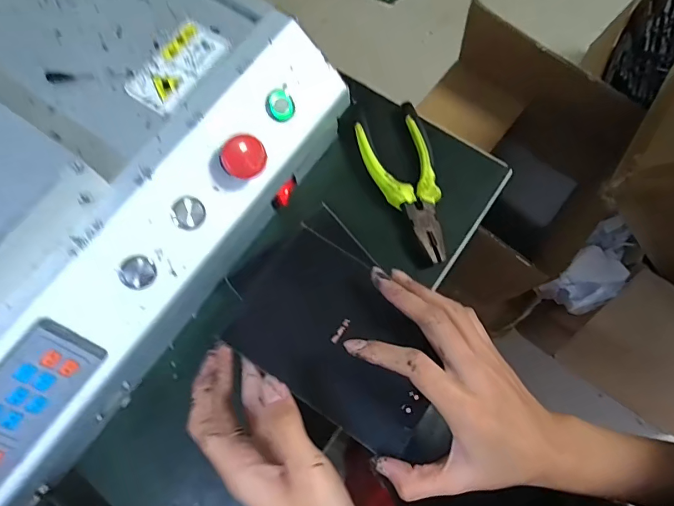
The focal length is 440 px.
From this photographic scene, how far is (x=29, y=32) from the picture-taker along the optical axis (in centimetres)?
32.9

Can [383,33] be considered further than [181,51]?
Yes

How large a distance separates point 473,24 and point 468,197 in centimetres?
48.5

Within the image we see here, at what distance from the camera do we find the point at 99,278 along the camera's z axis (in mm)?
282

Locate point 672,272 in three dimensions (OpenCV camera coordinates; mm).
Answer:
(417, 24, 523)

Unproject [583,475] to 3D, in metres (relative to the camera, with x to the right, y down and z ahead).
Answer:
(0.158, 0.142, 0.265)

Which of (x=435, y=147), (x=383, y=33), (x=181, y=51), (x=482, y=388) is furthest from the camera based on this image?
(x=383, y=33)

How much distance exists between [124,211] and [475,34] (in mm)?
679

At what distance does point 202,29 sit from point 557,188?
71.6 centimetres

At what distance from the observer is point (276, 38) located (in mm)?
319

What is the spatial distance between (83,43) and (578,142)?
0.73 meters

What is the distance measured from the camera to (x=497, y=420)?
0.835 feet

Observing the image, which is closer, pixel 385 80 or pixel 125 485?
pixel 125 485

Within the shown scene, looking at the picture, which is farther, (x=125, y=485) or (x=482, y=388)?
(x=125, y=485)

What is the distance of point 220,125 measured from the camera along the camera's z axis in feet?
1.01

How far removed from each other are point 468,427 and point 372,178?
0.748 ft

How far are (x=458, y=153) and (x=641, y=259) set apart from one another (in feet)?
1.07

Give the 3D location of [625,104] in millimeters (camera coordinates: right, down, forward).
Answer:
(426, -216, 637)

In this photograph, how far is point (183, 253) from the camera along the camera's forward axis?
30.2cm

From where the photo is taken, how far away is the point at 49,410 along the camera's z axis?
274 mm

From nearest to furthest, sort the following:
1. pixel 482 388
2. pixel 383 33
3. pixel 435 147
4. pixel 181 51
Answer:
1. pixel 482 388
2. pixel 181 51
3. pixel 435 147
4. pixel 383 33

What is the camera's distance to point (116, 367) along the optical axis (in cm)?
29.0

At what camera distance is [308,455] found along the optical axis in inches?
9.41
